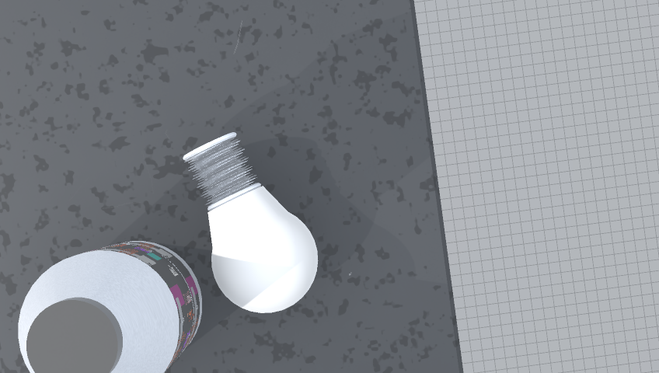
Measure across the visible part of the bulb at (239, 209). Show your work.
True size ≈ 7.6 cm
Edges: (206, 144), (288, 306)
Apparent size = sqrt((288 - 206)^2 + (306 - 144)^2) = 182 px
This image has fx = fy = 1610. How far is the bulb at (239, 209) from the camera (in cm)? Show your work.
Depth = focal length * true size / apparent size = 1610 * 7.6 / 182 = 67.2 cm
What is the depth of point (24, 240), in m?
0.707
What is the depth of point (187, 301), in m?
0.641
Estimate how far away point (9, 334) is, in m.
0.707
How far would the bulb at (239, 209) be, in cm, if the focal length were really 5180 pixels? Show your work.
Depth = focal length * true size / apparent size = 5180 * 7.6 / 182 = 216.3 cm
